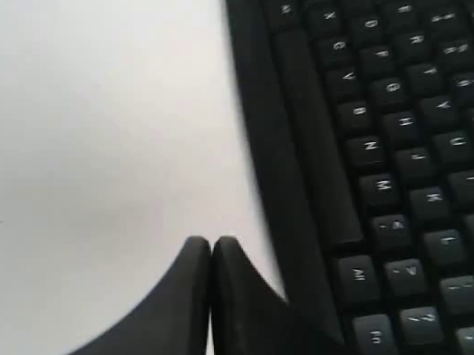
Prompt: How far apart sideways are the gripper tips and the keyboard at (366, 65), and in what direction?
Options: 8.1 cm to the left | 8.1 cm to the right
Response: 8.1 cm to the right

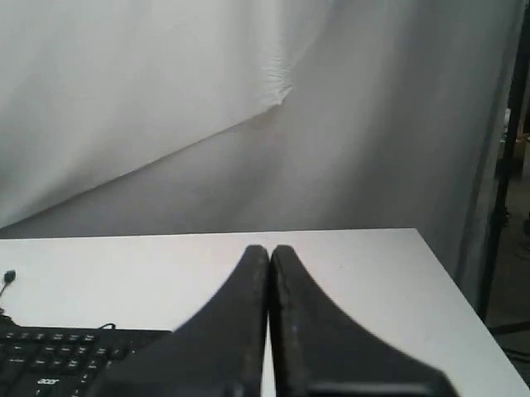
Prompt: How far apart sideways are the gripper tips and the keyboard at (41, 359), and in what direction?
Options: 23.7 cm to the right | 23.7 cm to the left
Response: 23.7 cm to the left

